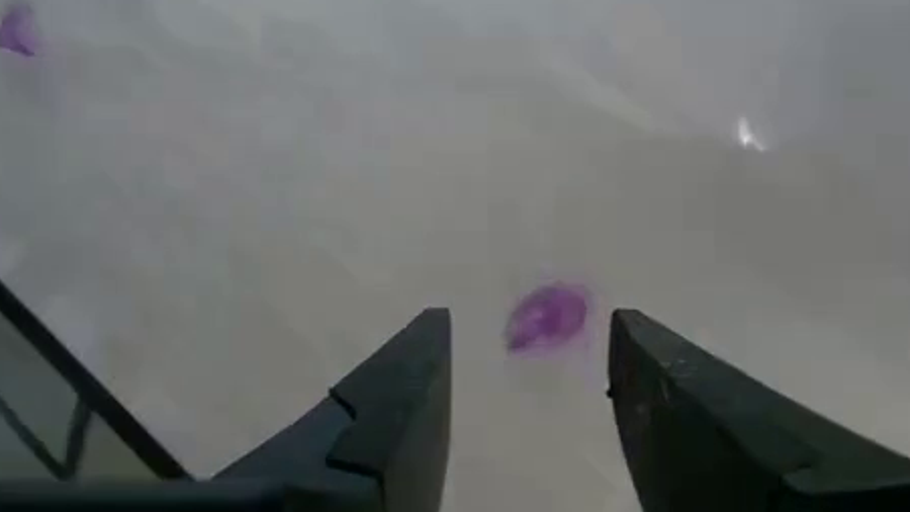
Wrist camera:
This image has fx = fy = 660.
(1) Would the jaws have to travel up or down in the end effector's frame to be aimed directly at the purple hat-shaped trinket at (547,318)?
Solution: Down.
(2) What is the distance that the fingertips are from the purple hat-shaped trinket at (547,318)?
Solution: 60 mm.
